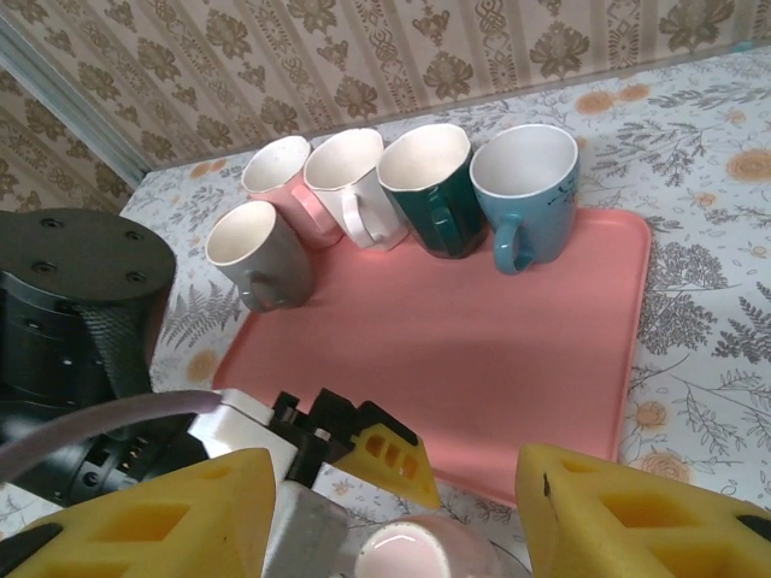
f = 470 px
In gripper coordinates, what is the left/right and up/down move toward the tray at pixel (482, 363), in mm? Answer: Go 79 millimeters to the right and 151 millimeters down.
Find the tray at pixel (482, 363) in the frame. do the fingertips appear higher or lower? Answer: The fingertips are lower in the frame.
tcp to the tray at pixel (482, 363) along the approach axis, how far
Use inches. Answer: 10.2 inches along the approach axis.
